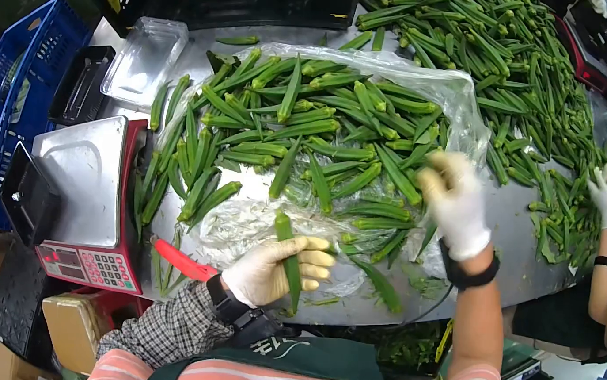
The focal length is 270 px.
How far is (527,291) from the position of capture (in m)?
0.44

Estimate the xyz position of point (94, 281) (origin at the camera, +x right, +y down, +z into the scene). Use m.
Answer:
(-0.402, 0.182, 0.385)

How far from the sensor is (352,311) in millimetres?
435

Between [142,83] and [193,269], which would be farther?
[142,83]

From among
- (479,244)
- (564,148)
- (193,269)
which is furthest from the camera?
(564,148)

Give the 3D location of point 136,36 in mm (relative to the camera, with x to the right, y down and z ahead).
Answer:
(-400, -355, 474)

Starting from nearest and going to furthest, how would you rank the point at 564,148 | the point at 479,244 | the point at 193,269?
the point at 479,244 → the point at 193,269 → the point at 564,148

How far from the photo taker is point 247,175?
471mm

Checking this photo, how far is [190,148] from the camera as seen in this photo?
1.467 ft

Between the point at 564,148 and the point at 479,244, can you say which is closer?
the point at 479,244

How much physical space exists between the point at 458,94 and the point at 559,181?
1.476ft

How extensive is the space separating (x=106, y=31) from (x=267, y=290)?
824mm

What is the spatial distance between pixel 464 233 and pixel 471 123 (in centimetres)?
23.2

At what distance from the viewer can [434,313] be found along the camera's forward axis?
44.4 cm

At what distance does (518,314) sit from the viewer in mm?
643

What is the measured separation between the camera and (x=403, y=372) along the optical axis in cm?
99.9

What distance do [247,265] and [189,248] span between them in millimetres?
201

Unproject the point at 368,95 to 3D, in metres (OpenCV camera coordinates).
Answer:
(0.107, -0.155, 0.420)

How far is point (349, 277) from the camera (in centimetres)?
44.3

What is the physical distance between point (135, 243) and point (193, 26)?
49.1cm

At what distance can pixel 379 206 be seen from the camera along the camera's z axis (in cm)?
43.0

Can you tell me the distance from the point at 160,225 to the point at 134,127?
187mm

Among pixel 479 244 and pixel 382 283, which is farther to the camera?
pixel 382 283
